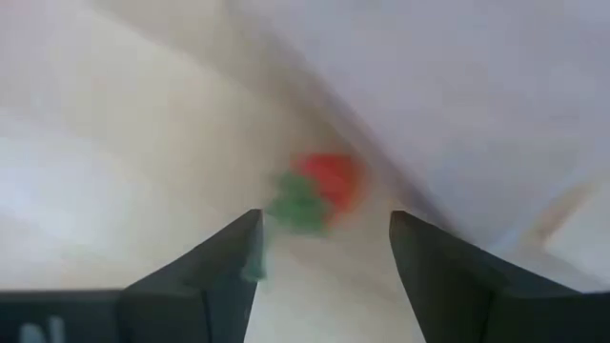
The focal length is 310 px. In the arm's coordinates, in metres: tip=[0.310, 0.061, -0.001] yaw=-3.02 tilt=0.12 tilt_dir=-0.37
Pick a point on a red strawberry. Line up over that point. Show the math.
Red strawberry: at (328, 186)
Spot straight below the gripper: (335, 215)
Offset right in the picture: about -0.004 m
Offset up in the picture: about 0.012 m
Picture right, in the arm's axes = (cos(yaw), sin(yaw)) = (cos(-3.02), sin(-3.02)) = (-0.993, -0.121)
Picture up, in the arm's axes = (-sin(yaw), cos(yaw)) = (0.121, -0.993)
Move = offset right * picture right + offset up * picture up = -0.004 * (-0.993, -0.121) + 0.012 * (0.121, -0.993) = (0.005, -0.011) m
Target = tip + move = (0.310, 0.061) + (0.005, -0.011) = (0.315, 0.050) m
Distance to move = sqrt(0.005^2 + (-0.011)^2) = 0.012 m
Lined up to begin with (within 0.02 m)? 0.012 < 0.02, so yes
